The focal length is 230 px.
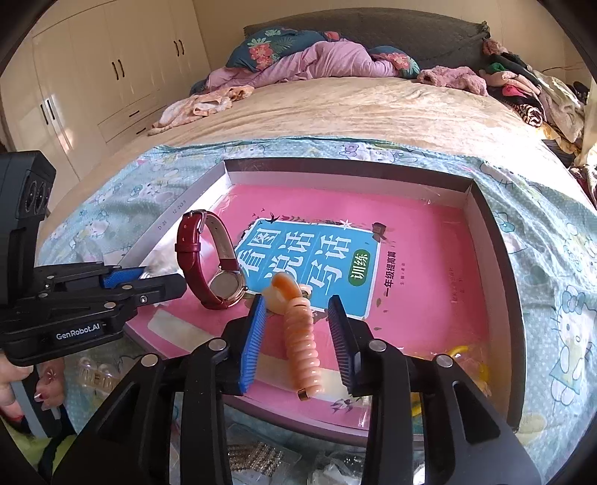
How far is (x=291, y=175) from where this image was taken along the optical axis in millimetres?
254

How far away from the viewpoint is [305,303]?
0.455ft

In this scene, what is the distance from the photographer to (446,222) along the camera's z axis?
18.8 centimetres

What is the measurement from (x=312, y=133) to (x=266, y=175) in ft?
0.585

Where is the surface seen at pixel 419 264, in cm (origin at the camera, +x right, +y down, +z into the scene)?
(9.7, 1.5, 16.1)

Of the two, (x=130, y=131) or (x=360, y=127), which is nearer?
(x=360, y=127)

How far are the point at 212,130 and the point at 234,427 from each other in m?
0.621

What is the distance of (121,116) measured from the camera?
1.380m

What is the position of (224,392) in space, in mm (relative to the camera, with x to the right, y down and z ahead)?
(-24, 48, 61)

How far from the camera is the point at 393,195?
22.1cm

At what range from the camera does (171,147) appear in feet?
1.588

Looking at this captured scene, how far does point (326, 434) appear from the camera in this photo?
7.2 centimetres

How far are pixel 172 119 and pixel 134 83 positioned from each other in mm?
1445

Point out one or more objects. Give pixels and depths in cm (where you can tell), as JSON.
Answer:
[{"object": "pink book", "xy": [429, 261], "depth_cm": 16.1}, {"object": "orange coil bracelet", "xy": [302, 351]}, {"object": "watch", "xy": [213, 261]}]

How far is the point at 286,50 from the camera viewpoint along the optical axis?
0.976 m

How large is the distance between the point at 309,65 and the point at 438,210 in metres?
1.343

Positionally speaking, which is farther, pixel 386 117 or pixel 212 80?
pixel 212 80

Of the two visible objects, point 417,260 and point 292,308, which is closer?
point 292,308
